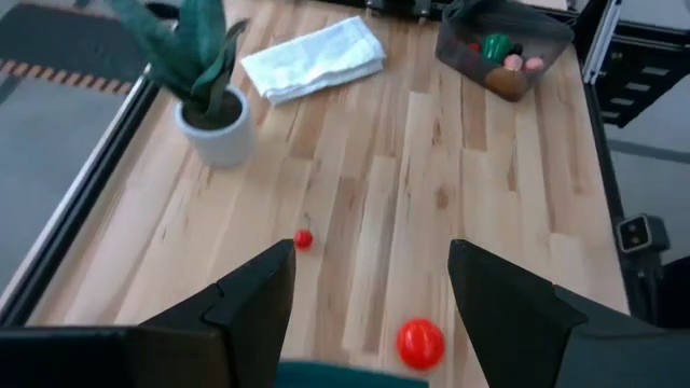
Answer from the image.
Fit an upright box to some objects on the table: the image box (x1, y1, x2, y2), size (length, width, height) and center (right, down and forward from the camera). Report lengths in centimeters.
- red cherry: [397, 318, 445, 371]; [5.1, 4.8, 4.0]; [8.3, 17.3, 39.8] cm
- white cloth: [242, 16, 386, 105]; [23.4, 12.6, 2.1]; [-4.8, -23.1, 61.4] cm

